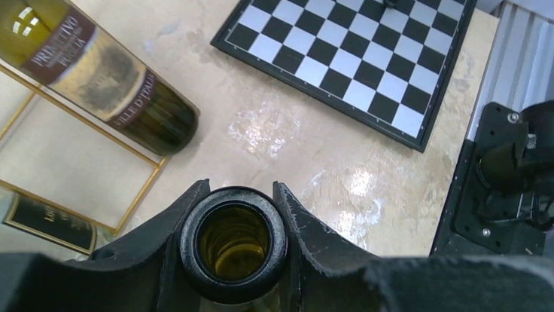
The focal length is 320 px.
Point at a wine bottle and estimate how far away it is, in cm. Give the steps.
Location: (44, 37)
Opposite edges: (40, 82), (81, 14)
Size in the image = √((81 − 40)² + (82 − 14)²) = 79 px
Actual size ≈ 6.9 cm
Distance from the camera = focal length × actual size / size in the image = 320 × 6.9 / 79 = 27.9 cm
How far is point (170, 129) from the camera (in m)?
0.35
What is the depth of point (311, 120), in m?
0.44
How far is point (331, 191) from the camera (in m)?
0.41
